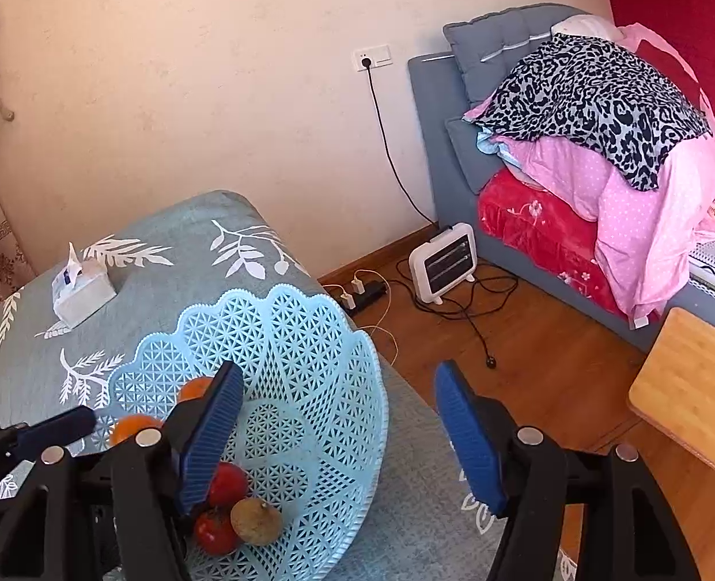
Find the distance between the spot at x=532, y=87 and the camera. Report lengths in metres.
Answer:
1.081
Is the spot at x=413, y=192 at a shallower depth than the spot at x=314, y=117? Answer yes or no.
Answer:
No.
what's the gap in depth from the spot at x=230, y=11 to the spot at x=309, y=236
Report lengths in metres.
Answer:
0.550
How far does the spot at x=65, y=143 lie from the point of view of this shot? Report lengths in metres.
Answer:
0.829
